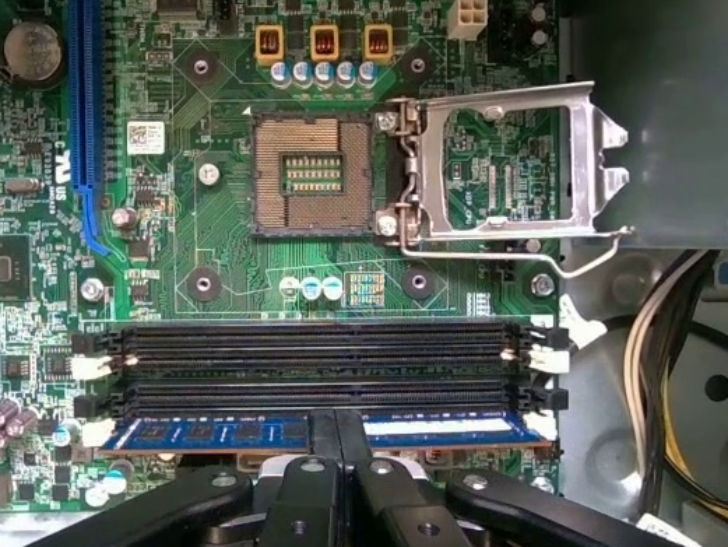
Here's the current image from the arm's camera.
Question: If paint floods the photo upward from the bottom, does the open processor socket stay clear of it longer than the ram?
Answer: yes

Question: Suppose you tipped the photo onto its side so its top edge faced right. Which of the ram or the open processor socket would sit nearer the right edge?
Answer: the open processor socket

